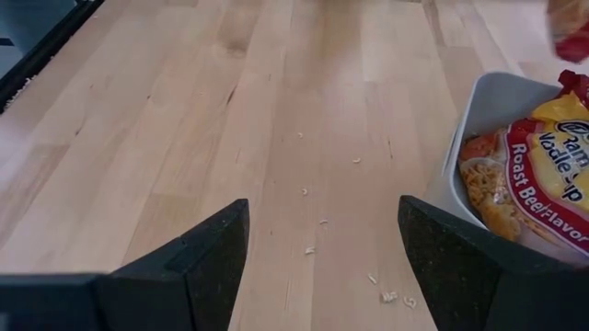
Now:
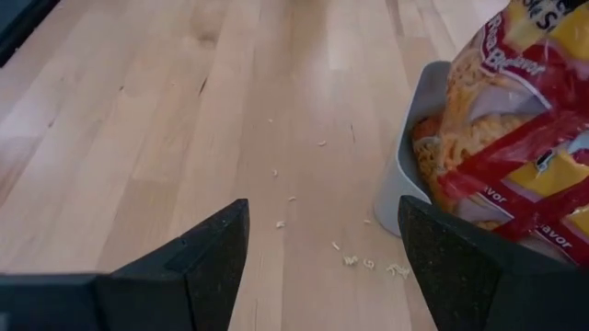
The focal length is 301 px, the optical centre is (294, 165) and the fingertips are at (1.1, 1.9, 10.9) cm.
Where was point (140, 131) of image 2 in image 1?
[164, 142]
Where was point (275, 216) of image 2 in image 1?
[304, 240]
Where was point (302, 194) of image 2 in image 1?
[334, 217]
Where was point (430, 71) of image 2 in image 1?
[487, 82]
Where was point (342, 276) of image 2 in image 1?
[379, 313]
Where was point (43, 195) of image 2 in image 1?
[64, 207]
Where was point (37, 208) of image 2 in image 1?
[57, 220]
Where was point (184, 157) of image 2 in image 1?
[208, 171]
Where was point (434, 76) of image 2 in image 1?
[489, 89]
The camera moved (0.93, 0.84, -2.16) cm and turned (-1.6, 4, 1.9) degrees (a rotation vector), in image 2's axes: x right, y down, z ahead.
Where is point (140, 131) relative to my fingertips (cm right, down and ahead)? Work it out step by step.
In image 1: (164, 142)
Lens distortion: small
With the camera's turn undone = (164, 142) rotated by (1.6, -4, -1.9) degrees = (137, 137)
Parallax in y = 137 - 131 = 6 px, too small to triangulate
Depth by eye ≈ 29.6 cm
Right of the camera ≈ -15.3 cm
Down from the camera ≈ -3.3 cm
Offset = (right, down, depth) - fingertips = (-15.3, -3.3, 29.6) - (1.1, 1.9, 10.9) = (-16.4, -5.2, 18.7) cm
Between the fingers? no
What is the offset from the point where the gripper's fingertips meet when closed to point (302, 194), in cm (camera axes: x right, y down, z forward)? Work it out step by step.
In image 1: (334, 217)
Lens distortion: small
With the camera's turn undone = (334, 217) rotated by (1.6, -4, -1.9) degrees = (314, 207)
Parallax in y = 207 - 194 = 13 px
Pixels from centre = 207 - 165 = 42 px
Depth = (focal length × move down - pixels from centre × move ahead) / parallax = (301 × 0.84 - 42 × (-2.16)) / 13 = (252.84 - (-90.72)) / 13 = 343.56 / 13 = 26.4 cm
Right of the camera = (x - centre x) × depth / focal length = (302 - 294) × 26.4 / 301 = 0.7 cm
Down from the camera = (y - centre y) × depth / focal length = (194 - 165) × 26.4 / 301 = 2.5 cm
Offset = (right, down, depth) - fingertips = (0.7, 2.5, 26.4) - (1.1, 1.9, 10.9) = (-0.4, 0.6, 15.5) cm
Between the fingers? no
